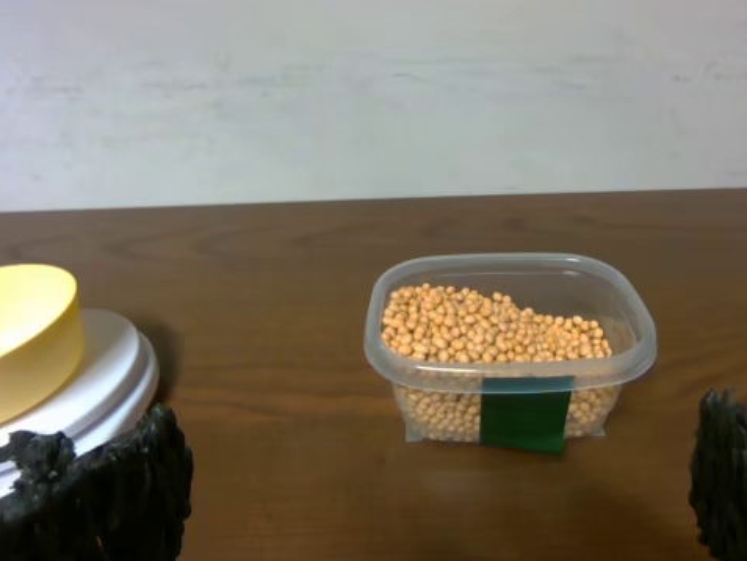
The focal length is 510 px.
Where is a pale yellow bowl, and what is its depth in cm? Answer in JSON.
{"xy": [8, 328], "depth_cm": 32.1}
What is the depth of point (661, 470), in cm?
27.9
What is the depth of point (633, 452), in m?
0.29
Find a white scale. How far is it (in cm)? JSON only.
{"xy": [96, 406], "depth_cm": 28.4}
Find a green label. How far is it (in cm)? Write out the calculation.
Position in the image: (523, 417)
Endpoints: (481, 415), (566, 415)
Span in pixels = 566 - 481 = 85 px
True span: about 4.4 cm
Depth = focal length * true span / span in pixels = 510 * 4.4 / 85 = 26.4 cm
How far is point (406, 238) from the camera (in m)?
0.53
